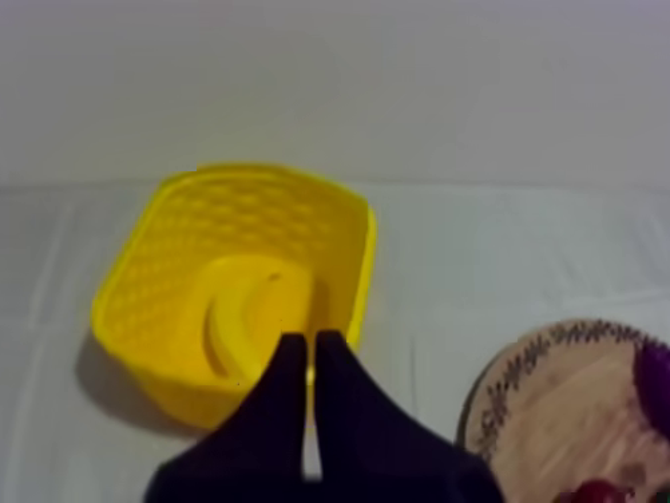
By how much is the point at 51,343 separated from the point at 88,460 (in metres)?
0.142

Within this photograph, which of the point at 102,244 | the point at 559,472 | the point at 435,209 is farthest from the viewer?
the point at 435,209

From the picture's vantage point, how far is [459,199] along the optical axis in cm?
68.6

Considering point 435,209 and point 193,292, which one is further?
point 435,209

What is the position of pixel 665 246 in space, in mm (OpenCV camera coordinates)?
(482, -8, 642)

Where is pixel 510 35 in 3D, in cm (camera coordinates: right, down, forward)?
(21.4, -25.9, 56.0)

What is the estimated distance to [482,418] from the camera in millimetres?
422

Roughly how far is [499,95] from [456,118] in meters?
0.064

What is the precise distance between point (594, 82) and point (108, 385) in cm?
67.7

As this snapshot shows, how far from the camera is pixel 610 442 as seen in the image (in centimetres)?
41.0

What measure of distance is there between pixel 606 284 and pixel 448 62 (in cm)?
33.2

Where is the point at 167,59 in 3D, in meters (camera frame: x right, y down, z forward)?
(-0.191, -0.223, 0.547)

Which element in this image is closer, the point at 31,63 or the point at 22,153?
the point at 31,63

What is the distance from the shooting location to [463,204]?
2.229 feet

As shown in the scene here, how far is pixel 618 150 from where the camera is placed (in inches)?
26.64

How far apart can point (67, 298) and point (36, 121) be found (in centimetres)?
25.1

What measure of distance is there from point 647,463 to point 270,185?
0.454 meters

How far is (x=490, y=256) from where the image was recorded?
60.4cm

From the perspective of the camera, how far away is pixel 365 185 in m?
0.687

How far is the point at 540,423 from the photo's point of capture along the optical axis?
0.426 m

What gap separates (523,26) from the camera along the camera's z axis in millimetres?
552

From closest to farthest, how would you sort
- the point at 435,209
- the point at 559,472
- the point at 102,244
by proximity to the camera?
the point at 559,472 → the point at 102,244 → the point at 435,209

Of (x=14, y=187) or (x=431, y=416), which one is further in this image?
(x=14, y=187)
